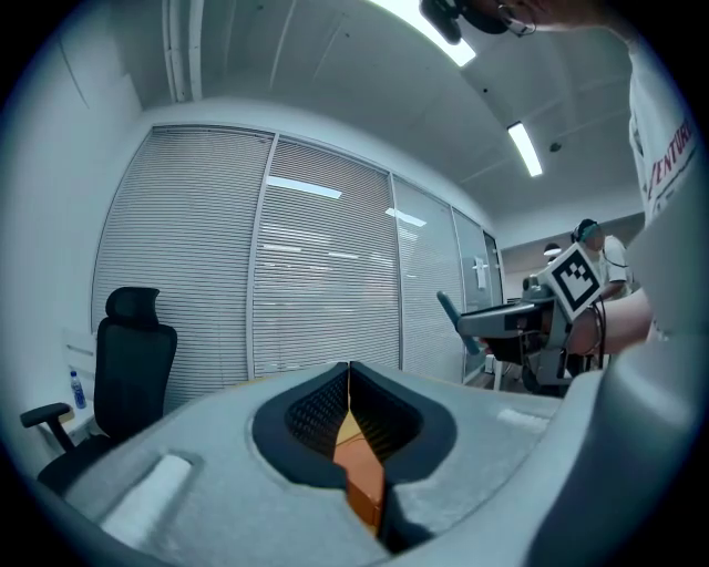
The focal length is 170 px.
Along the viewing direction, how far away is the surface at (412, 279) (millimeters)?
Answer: 1464
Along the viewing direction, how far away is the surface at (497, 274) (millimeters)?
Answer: 2785
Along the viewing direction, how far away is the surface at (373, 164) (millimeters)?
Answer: 1403
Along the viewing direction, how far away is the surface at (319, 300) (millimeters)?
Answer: 1047
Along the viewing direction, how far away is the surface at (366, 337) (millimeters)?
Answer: 1169
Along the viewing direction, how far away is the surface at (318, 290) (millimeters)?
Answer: 1051
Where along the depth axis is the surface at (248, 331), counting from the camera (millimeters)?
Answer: 813
